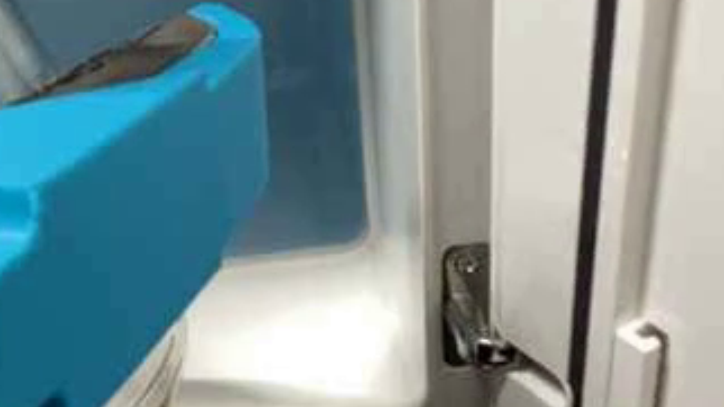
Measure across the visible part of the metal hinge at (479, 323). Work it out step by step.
Real size ≈ 2.8 cm
Edge pixels: (474, 243), (482, 369)
Apparent size = sqrt((482 - 474)^2 + (369 - 243)^2) = 126 px
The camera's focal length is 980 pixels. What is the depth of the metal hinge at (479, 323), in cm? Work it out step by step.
Depth = focal length * real size / apparent size = 980 * 2.8 / 126 = 21.8 cm
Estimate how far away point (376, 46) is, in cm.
26.3
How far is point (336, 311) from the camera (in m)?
0.285
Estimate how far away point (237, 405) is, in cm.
25.3
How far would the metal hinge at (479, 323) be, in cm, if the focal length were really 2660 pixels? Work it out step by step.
Depth = focal length * real size / apparent size = 2660 * 2.8 / 126 = 59.1 cm
